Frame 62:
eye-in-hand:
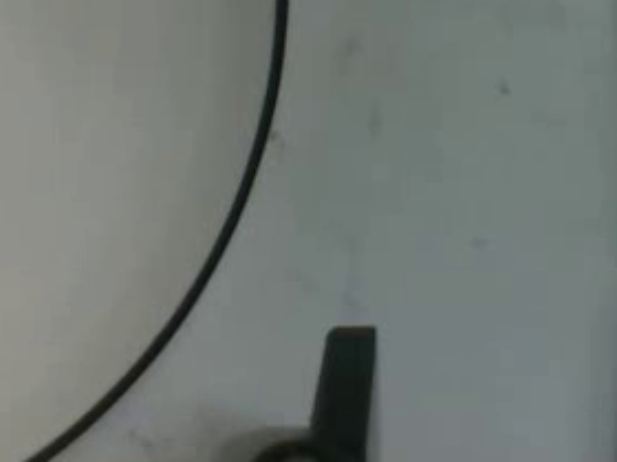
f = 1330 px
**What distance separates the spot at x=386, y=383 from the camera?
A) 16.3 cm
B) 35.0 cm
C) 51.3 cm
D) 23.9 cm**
D

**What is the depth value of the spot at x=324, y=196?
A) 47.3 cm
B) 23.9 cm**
B

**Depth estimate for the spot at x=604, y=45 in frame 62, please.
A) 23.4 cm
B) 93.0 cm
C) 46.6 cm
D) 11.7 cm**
A

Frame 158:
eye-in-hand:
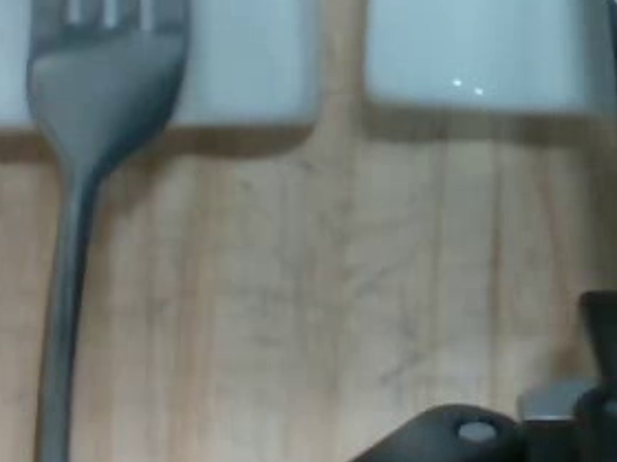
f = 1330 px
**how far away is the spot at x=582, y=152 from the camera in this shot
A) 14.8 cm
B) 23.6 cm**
B

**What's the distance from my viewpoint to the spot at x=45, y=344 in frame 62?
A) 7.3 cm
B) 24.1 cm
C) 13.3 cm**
B

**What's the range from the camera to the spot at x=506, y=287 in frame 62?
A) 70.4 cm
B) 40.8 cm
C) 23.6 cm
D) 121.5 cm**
C

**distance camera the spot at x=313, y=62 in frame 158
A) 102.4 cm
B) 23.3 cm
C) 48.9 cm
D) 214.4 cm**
B

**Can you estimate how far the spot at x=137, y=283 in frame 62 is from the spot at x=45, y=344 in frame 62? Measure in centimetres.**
1.9 cm

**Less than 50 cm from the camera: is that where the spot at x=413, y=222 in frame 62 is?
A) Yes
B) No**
A

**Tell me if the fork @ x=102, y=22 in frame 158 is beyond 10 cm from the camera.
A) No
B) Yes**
B

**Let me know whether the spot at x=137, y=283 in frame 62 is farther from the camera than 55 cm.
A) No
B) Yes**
A

